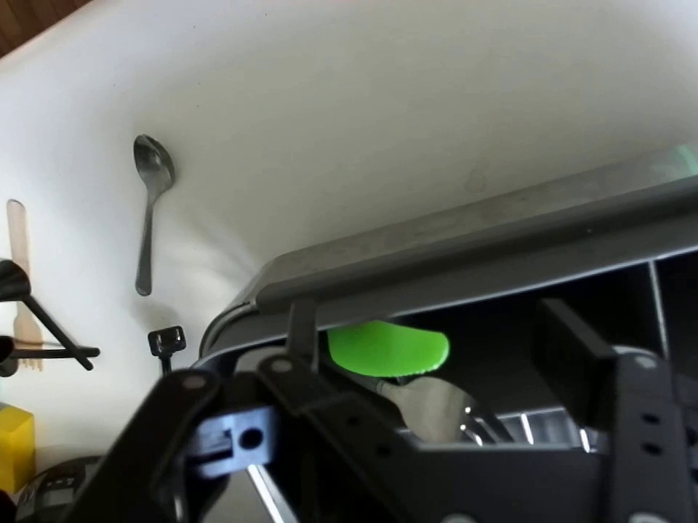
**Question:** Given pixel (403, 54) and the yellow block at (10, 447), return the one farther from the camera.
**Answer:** The yellow block at (10, 447)

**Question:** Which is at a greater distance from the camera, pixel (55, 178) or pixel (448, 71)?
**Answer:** Pixel (55, 178)

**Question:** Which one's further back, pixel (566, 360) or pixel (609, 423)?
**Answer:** Pixel (566, 360)

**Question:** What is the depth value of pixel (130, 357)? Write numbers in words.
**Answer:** Four hundred forty-one millimetres

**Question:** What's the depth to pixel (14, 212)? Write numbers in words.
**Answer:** Four hundred five millimetres

